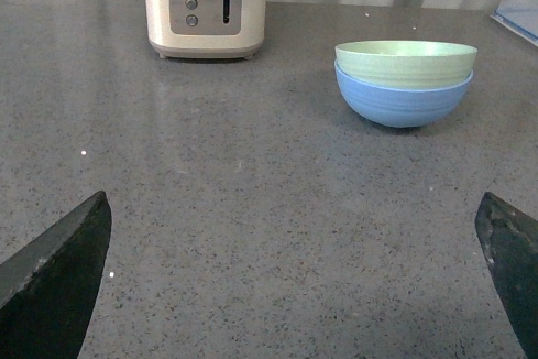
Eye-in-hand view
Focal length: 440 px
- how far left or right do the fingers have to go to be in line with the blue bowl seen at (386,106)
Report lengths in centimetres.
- 12.1 centimetres to the right, more or less.
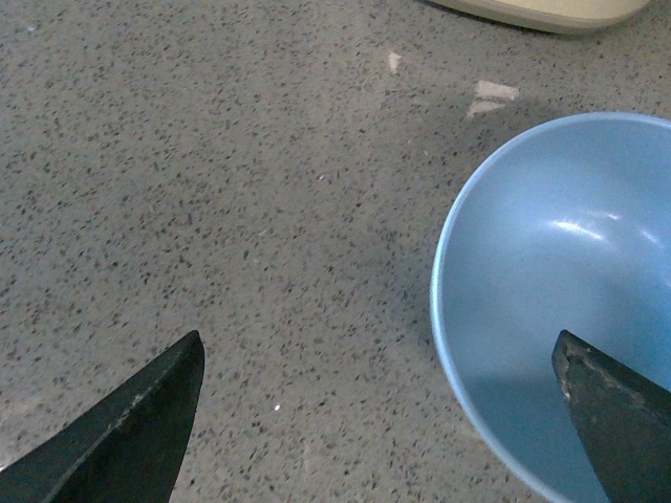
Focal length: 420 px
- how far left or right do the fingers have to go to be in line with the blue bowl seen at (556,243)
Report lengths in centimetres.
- 9.1 centimetres to the right, more or less.
